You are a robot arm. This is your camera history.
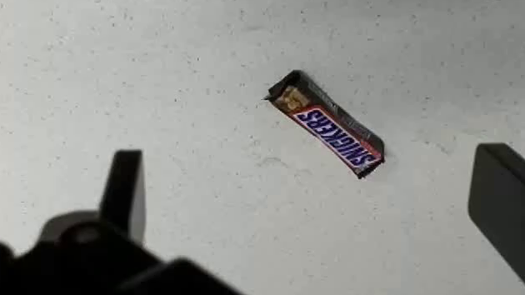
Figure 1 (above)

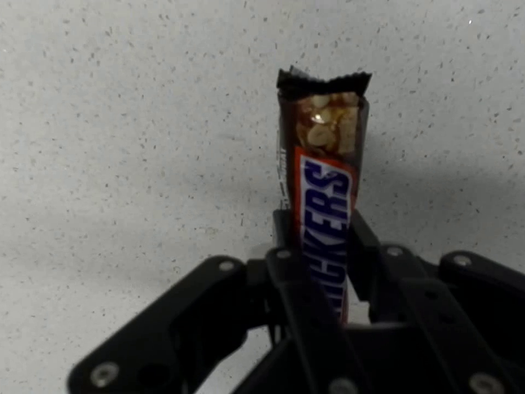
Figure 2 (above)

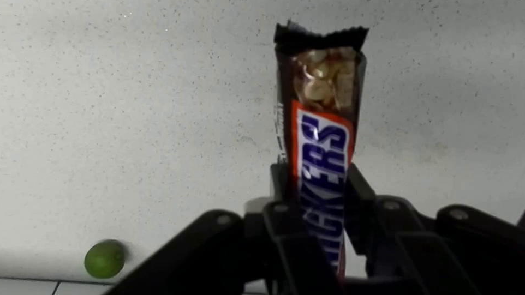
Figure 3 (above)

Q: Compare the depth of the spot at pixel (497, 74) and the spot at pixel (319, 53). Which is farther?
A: the spot at pixel (497, 74)
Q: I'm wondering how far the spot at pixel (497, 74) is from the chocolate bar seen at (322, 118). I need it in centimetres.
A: 40.2cm
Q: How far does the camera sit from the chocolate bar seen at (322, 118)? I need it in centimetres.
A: 15.3cm
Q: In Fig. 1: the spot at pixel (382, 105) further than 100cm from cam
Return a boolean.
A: false
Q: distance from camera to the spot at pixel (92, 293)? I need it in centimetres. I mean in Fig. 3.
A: 68.6cm
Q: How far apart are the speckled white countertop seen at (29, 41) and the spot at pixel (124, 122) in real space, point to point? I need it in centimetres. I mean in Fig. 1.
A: 10.8cm
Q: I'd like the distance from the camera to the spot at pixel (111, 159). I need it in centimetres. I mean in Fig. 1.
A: 56.5cm
